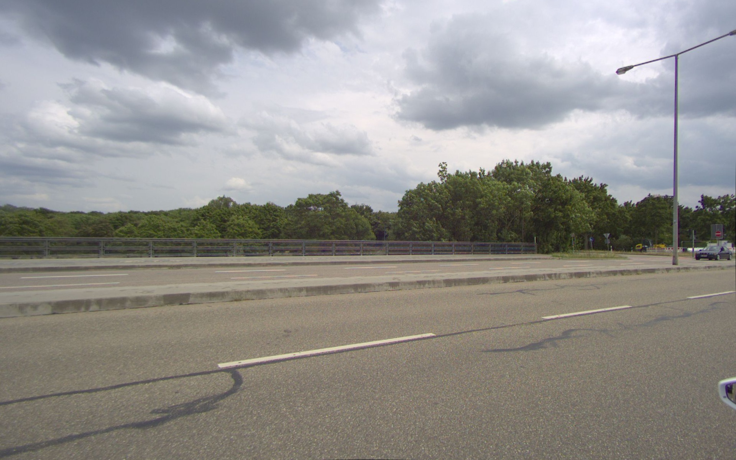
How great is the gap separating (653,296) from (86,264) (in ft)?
66.7

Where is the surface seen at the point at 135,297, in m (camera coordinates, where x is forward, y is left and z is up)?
(6.72, 4.20, -1.11)

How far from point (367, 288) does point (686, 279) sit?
37.5 ft

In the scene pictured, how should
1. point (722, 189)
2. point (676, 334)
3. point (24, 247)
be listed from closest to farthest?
point (676, 334), point (24, 247), point (722, 189)

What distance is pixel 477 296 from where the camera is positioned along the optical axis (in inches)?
346

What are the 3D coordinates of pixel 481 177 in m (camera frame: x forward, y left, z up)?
(39.75, -11.64, 5.57)

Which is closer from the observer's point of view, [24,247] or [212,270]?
[212,270]

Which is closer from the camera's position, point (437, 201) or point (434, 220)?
point (437, 201)

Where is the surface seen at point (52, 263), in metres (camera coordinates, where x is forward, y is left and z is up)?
(16.12, 13.59, -1.28)

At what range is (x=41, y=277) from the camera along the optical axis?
12458 millimetres

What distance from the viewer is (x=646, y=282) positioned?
11922 millimetres

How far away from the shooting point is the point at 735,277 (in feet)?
45.2

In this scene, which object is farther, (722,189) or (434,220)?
(722,189)

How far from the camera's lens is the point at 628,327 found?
243 inches

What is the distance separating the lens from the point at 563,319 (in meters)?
6.71

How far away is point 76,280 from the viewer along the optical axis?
38.0 feet

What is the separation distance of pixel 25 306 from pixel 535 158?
1762 inches

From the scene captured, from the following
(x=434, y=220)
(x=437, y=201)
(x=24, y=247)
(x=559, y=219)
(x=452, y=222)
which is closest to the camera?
(x=24, y=247)

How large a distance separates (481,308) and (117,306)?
261 inches

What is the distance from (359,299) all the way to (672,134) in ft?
64.1

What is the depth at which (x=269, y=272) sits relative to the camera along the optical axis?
14.1 m

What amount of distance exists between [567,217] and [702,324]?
125ft

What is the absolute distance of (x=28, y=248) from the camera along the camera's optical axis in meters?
18.5
